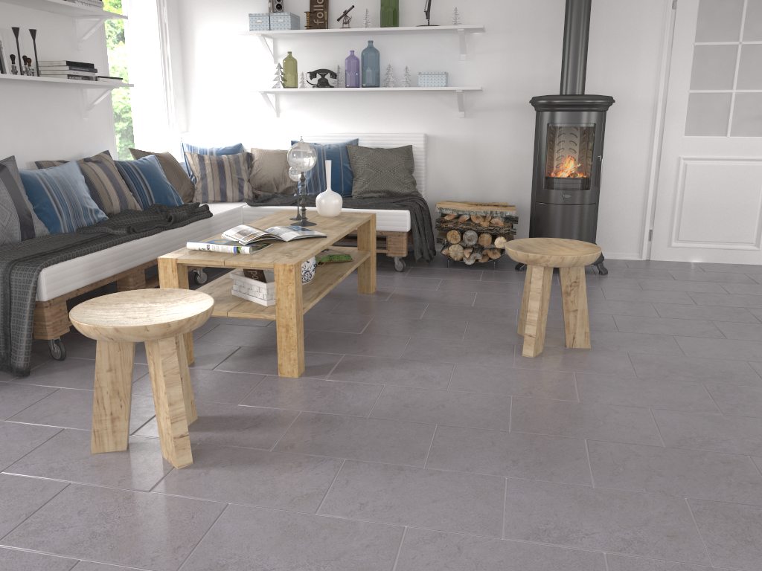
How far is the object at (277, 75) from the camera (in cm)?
507.2
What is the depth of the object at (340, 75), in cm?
503.2
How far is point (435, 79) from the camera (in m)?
4.80
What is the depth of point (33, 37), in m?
3.58
